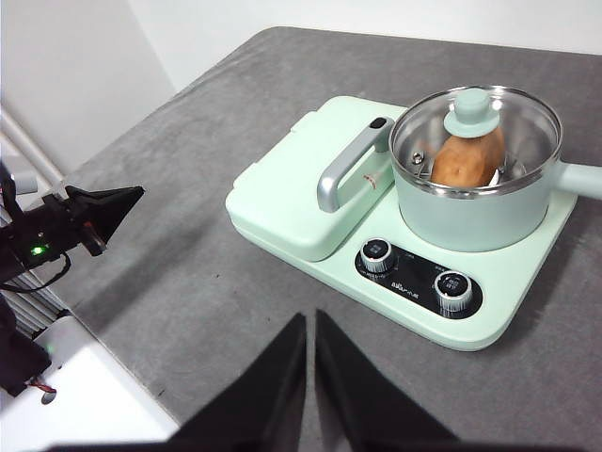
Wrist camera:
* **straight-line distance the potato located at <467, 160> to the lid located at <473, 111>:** 4.7 centimeters
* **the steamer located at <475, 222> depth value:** 39.8 centimeters
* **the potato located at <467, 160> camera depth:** 40.7 centimeters
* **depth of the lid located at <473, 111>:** 38.5 centimeters
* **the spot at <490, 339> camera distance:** 37.7 centimeters
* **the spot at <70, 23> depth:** 130.5 centimeters
